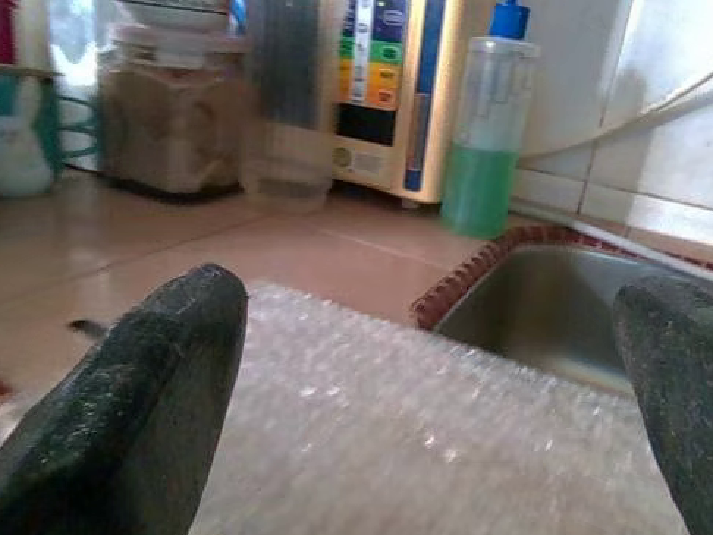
> Let me know how far beyond the point at (12, 466) the point at (382, 79) sits along the viewing direction.
48.9 cm.
> Checking: how far is the point at (390, 123) from my camera right now?
55.5 cm.
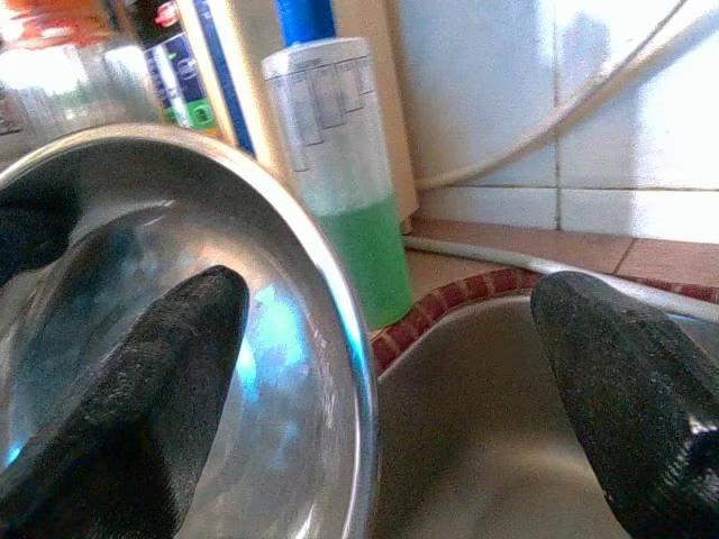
> Let me know how far beyond the point at (166, 493) the point at (328, 477) sits along the viewing direction.
5.2 cm.
> Checking: how far is the point at (149, 334) from my camera right now?
6.8 cm.
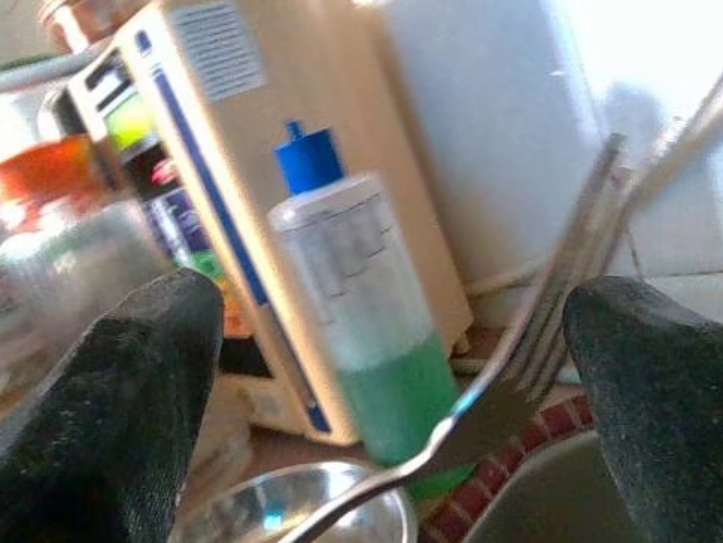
> Let me know how far beyond the point at (380, 188) the point at (571, 14) sits along the viewing direction.
5.3 cm.
> Checking: how far is the point at (470, 146) from my camera right now?
44.0 cm.
